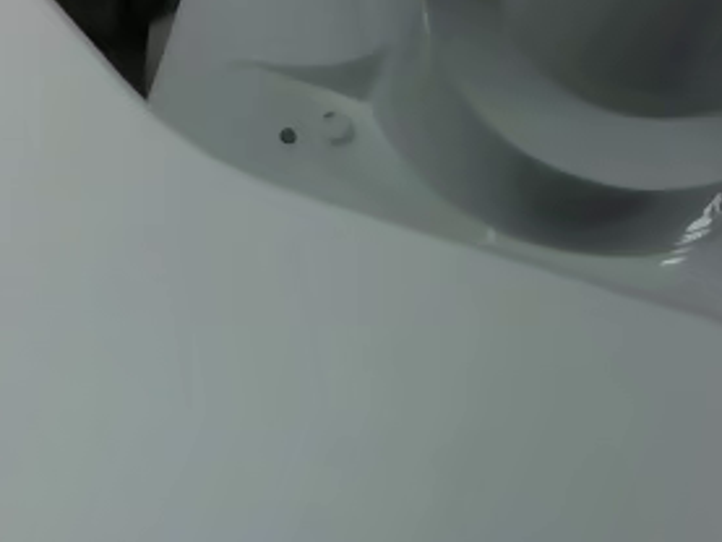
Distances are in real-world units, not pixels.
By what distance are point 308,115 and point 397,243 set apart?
1.811ft

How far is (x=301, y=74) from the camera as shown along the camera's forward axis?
0.765 meters

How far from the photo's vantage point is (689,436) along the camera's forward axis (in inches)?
8.33

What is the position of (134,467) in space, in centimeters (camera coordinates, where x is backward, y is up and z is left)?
(-20.0, -2.5, 2.9)

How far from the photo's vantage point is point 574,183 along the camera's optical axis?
69.6 centimetres

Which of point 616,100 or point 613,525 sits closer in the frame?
point 613,525

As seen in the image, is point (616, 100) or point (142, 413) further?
point (616, 100)

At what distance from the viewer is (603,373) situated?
213mm

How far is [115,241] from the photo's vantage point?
209mm

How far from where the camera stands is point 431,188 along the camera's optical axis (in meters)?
0.754

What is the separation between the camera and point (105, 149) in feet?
0.699

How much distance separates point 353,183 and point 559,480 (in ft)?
1.816

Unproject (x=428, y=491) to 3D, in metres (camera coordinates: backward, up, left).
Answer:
(-0.204, -0.029, -0.009)

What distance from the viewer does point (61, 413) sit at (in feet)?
0.660

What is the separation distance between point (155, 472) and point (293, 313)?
0.092 ft

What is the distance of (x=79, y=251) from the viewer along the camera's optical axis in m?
0.208

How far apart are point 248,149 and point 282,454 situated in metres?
0.561

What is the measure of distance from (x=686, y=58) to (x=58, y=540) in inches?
19.33

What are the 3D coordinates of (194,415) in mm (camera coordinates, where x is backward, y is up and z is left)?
(-203, -19, 22)

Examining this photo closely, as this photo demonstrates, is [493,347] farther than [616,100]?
No

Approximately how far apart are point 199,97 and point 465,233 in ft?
0.469
